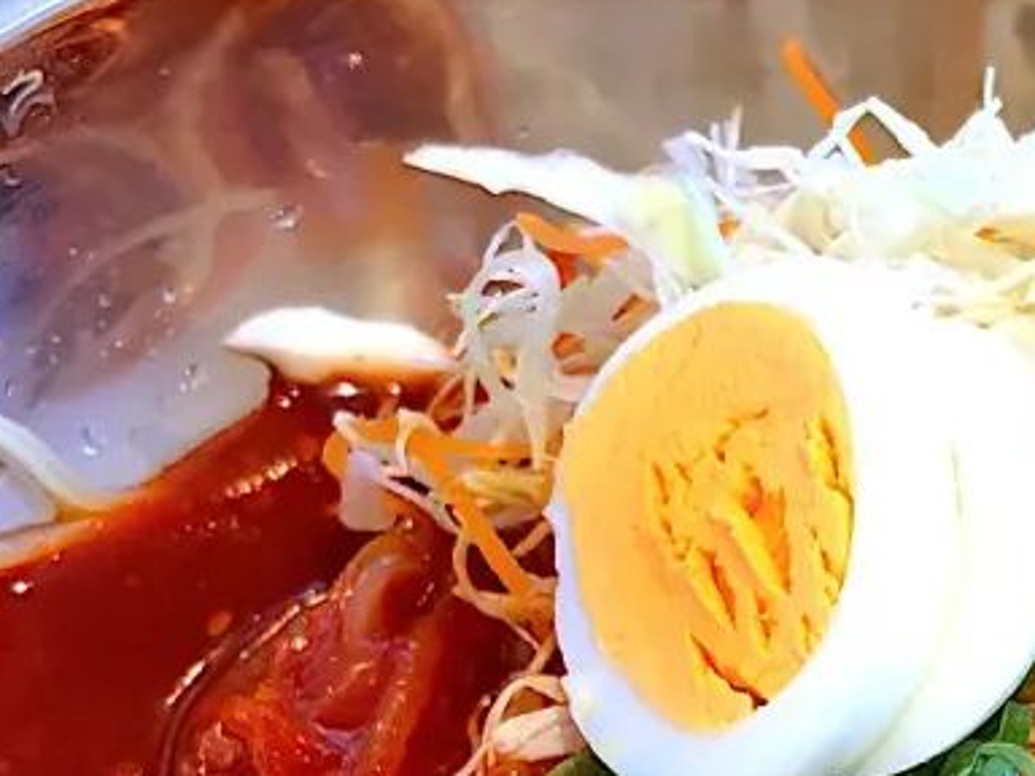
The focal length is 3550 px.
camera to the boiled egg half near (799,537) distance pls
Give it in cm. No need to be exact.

Approx. 31 cm

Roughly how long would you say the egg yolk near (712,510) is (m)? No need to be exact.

Approx. 0.04 m

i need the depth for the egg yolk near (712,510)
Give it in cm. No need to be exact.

Approx. 31 cm

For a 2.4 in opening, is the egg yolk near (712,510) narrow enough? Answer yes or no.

Yes

